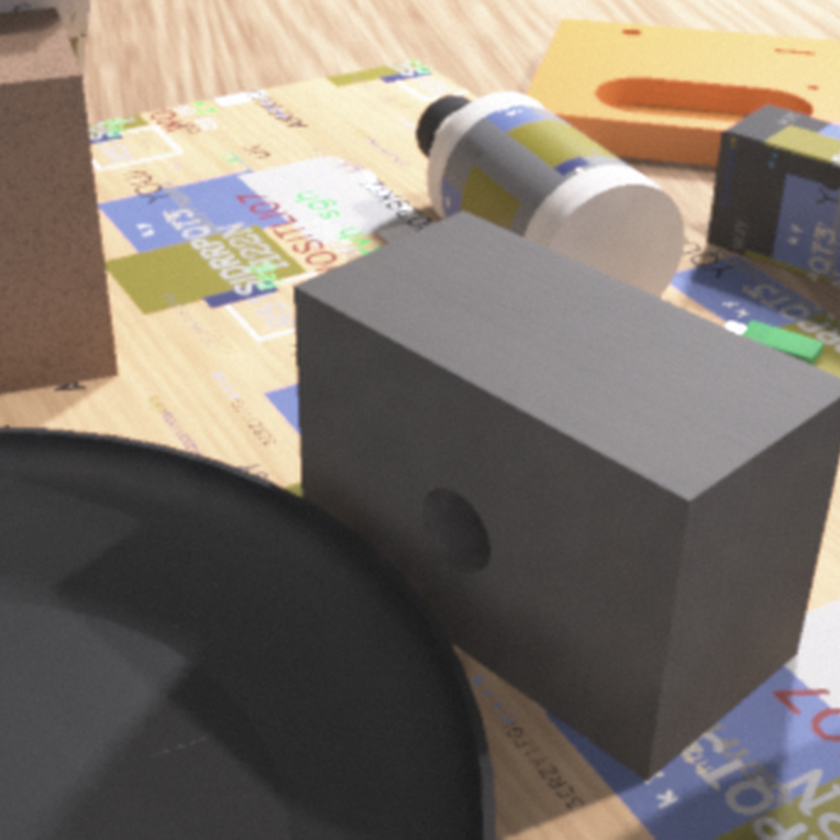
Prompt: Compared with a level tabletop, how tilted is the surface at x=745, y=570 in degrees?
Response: 90°.

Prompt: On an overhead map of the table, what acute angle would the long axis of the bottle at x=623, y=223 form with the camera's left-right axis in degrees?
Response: 64°.

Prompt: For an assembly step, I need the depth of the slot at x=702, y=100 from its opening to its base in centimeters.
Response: 1.4cm.

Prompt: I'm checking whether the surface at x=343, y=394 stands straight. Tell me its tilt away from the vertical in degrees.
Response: 0°.

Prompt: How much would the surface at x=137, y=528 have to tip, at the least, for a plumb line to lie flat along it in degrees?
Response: 63°.

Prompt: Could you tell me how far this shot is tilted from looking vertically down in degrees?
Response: 56°.

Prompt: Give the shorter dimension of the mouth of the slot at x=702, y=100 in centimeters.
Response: 4.6cm.

